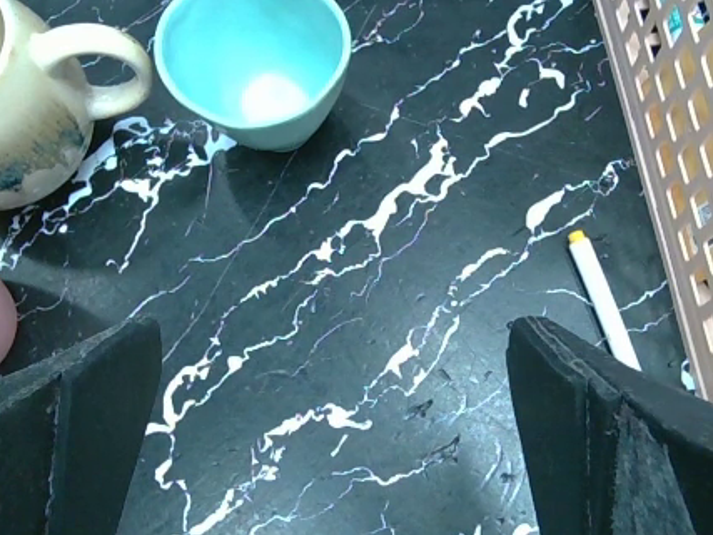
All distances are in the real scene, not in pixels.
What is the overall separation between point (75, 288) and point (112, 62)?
13.7cm

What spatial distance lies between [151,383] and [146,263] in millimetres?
206

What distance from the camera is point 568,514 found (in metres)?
0.111

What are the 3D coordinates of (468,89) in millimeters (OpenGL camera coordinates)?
(60, 95, -348)

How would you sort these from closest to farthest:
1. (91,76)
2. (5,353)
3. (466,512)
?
1. (466,512)
2. (5,353)
3. (91,76)

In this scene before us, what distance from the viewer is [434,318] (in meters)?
0.311

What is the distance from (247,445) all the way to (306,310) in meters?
0.068

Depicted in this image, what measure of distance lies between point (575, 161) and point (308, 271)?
0.476ft

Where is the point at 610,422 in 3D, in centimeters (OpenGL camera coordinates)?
(3.6, -2.2, -9.3)

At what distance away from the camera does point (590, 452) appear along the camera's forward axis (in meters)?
0.101

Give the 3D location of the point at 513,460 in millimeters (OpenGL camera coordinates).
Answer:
(69, -84, -287)

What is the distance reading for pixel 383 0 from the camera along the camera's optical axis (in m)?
0.373

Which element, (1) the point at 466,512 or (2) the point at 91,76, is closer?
(1) the point at 466,512

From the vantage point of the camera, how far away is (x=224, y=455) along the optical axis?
303 millimetres

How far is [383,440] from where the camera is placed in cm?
29.6

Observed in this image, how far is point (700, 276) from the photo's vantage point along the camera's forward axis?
0.904ft

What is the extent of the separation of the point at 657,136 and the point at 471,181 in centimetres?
8.9

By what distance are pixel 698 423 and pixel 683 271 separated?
0.227m

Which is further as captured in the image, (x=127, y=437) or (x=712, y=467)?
(x=127, y=437)

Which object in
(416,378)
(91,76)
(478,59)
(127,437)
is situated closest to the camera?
(127,437)

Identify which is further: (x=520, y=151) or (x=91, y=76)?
(x=91, y=76)

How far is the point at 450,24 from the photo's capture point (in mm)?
362

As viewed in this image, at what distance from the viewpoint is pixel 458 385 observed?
300 mm
